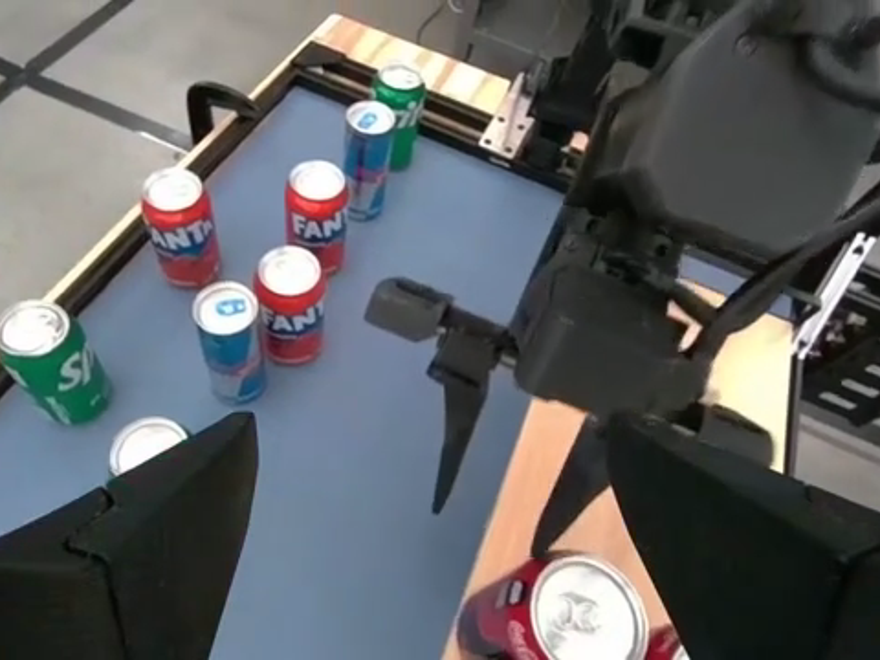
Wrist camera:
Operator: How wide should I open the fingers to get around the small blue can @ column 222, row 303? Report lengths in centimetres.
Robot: My estimate is 5.1cm.
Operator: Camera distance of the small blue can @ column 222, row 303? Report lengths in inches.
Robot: It's roughly 19.4in from the lens.
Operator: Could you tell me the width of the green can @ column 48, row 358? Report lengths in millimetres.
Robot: 68mm or so.
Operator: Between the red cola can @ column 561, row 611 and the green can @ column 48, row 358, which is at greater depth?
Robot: It's the green can.
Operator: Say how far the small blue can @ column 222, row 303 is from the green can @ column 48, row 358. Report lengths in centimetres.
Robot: Somewhere around 14.2cm.
